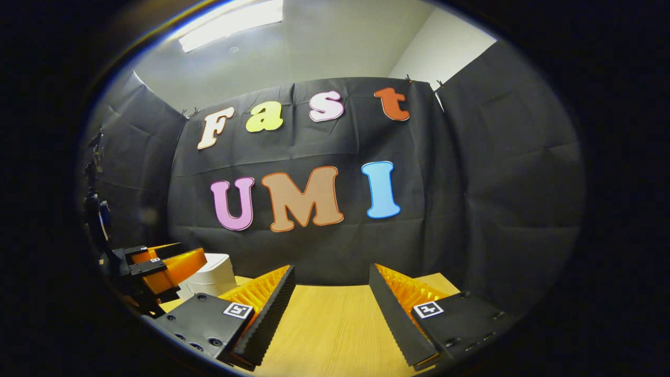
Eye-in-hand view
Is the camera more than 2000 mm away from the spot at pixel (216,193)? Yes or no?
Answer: No
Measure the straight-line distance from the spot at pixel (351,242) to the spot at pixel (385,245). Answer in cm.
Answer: 16 cm
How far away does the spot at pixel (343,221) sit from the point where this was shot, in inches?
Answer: 31 in
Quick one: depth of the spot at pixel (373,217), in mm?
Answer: 788 mm
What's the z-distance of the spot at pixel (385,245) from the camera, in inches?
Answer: 30 in
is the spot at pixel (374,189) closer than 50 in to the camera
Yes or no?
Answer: Yes
